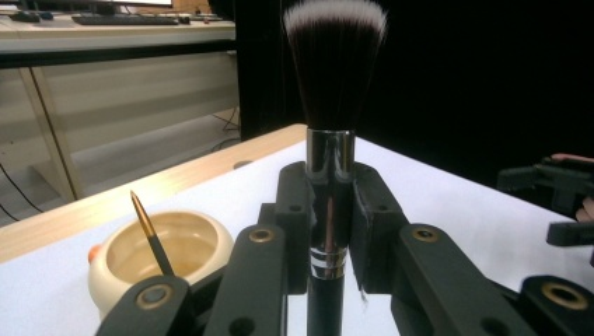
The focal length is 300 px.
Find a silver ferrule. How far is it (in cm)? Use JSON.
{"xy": [331, 143], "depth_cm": 8.3}
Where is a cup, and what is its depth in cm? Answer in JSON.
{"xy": [196, 241], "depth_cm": 26.6}
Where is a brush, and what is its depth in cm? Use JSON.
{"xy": [335, 28], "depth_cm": 7.4}
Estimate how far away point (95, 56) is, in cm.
90.6
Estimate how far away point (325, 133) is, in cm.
8.4
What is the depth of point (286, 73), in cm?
148.8
